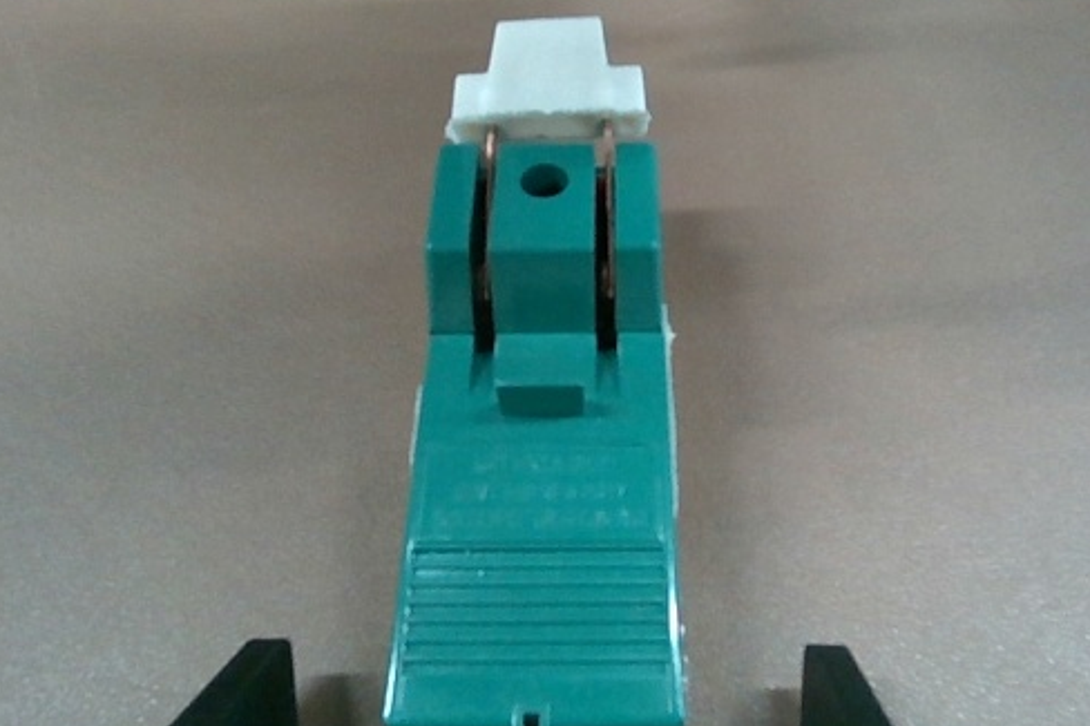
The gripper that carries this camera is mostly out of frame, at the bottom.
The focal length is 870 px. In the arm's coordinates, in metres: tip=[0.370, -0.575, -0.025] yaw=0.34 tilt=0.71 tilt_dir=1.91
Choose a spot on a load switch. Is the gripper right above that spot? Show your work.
Load switch: at (534, 494)
Going straight down, the gripper lands at: (546, 696)
Error right in the image ~ 0.000 m
Error up in the image ~ 0.019 m
Image right, in the arm's axes = (cos(yaw), sin(yaw)) = (cos(0.34), sin(0.34)) = (0.943, 0.333)
Image up, in the arm's axes = (-sin(yaw), cos(yaw)) = (-0.333, 0.943)
Move = error right * image right + error up * image up = 0.000 * (0.943, 0.333) + 0.019 * (-0.333, 0.943) = (-0.006, 0.018) m
New position = tip + move = (0.370, -0.575) + (-0.006, 0.018) = (0.364, -0.557) m
Distance to move = sqrt((-0.006)**2 + 0.018**2) = 0.019 m
Lined up (within 0.02 m)? 0.019 < 0.02, so yes
